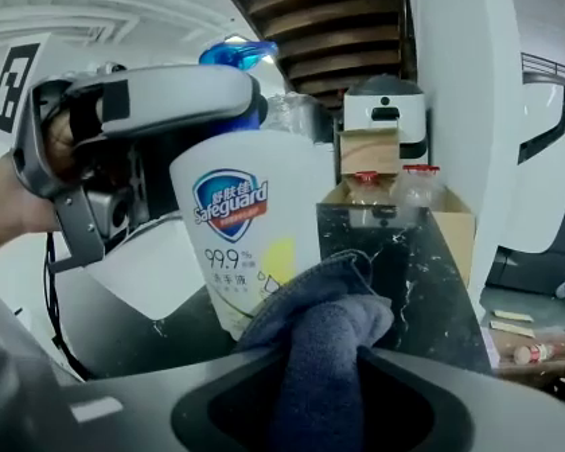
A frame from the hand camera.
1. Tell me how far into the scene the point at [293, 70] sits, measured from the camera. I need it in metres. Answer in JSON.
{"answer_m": 1.981}
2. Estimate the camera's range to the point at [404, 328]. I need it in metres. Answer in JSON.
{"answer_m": 0.130}
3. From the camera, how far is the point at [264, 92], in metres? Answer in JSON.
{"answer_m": 3.798}
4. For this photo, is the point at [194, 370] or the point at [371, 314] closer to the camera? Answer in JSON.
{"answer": "point at [194, 370]"}
